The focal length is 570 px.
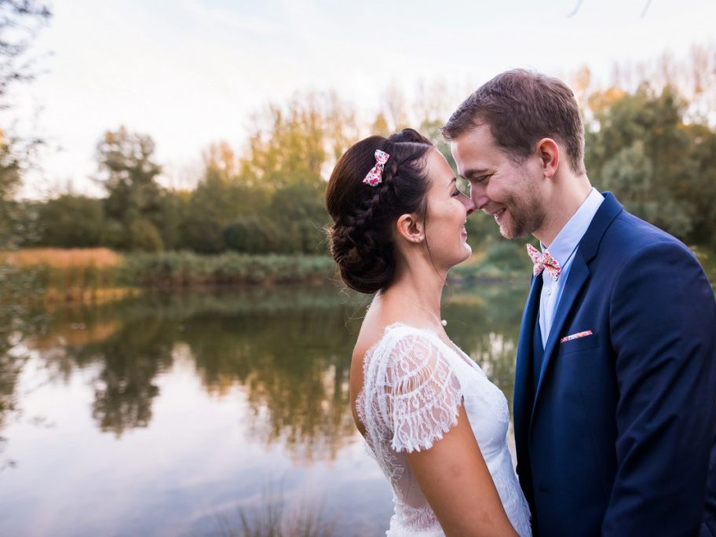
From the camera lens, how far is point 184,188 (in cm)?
5419

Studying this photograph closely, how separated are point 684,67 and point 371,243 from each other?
37.1 meters

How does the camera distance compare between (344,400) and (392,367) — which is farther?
(344,400)

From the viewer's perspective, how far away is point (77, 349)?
14835 mm

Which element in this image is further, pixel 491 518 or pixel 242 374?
pixel 242 374

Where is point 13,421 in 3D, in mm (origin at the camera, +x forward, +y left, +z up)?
(8932, 5306, -2354)

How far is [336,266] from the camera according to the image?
2247 millimetres

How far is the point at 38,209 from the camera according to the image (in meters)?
6.46

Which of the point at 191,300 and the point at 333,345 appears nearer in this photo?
the point at 333,345

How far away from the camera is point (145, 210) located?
118ft

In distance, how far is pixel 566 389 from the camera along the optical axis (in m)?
1.45

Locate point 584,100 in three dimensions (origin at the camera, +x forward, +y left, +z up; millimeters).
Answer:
(32905, -13153, 9734)

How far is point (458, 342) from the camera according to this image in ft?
41.6

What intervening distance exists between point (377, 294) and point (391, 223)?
0.28 m

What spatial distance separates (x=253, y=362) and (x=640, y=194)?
2147 cm

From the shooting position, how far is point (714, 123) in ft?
95.7

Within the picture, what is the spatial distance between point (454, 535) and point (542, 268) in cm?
90

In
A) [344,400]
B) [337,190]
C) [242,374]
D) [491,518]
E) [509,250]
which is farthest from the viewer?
[509,250]

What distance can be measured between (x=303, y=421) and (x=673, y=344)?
8.11 metres

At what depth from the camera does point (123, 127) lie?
36.0 metres

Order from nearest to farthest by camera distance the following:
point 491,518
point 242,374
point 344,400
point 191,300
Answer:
1. point 491,518
2. point 344,400
3. point 242,374
4. point 191,300

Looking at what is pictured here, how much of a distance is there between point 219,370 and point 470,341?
5606 millimetres

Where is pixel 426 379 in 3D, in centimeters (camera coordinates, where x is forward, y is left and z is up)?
(164, -20, -32)
